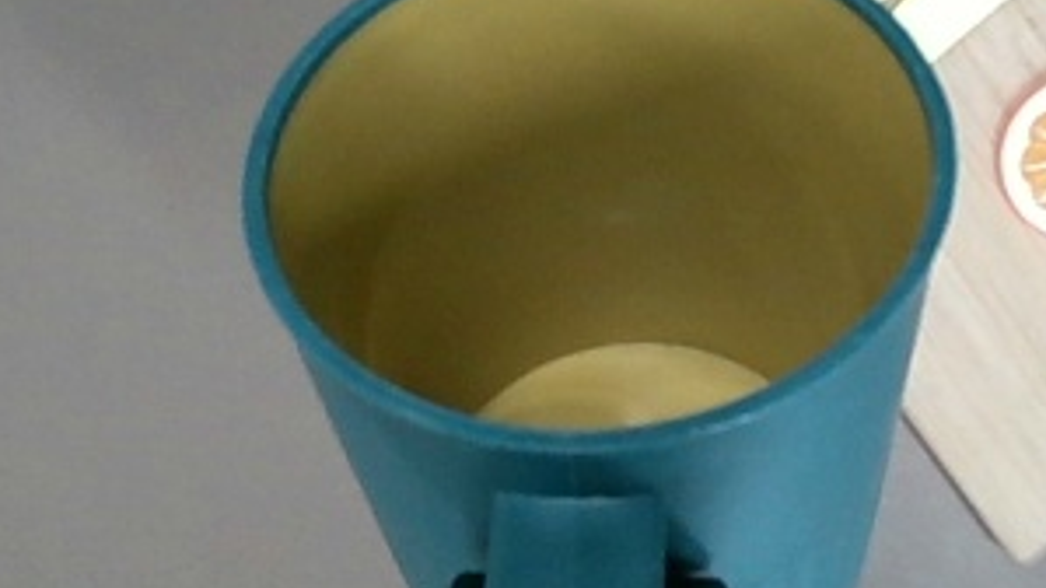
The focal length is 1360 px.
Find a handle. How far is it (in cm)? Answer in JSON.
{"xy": [575, 565], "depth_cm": 13.7}
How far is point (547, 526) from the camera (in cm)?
14.0
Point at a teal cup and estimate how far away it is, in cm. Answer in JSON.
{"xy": [599, 197], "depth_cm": 21.6}
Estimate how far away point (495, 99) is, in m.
0.197
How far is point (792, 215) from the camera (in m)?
0.204
